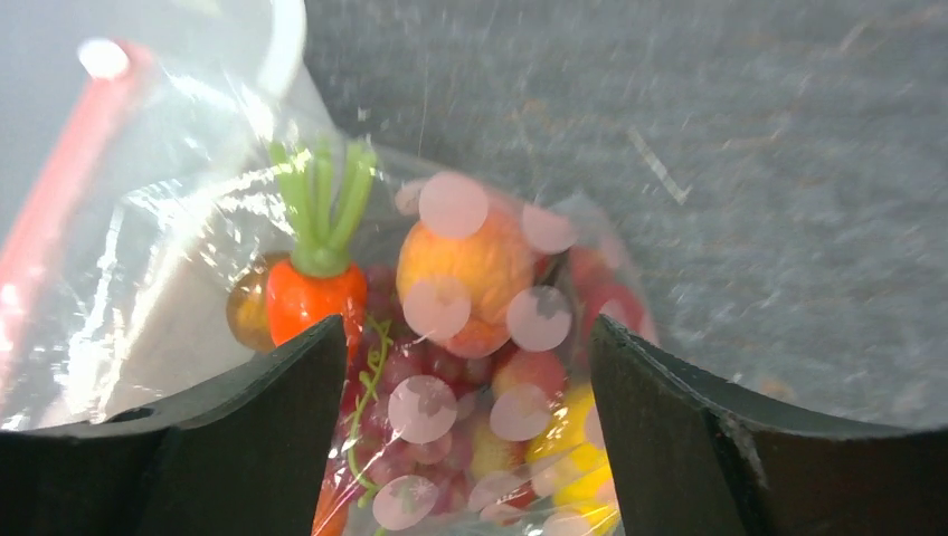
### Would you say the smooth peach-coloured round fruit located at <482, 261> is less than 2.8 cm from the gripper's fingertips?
No.

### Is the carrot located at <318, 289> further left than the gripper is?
Yes.

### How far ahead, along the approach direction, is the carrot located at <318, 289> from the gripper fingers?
Close to 1.4 in.

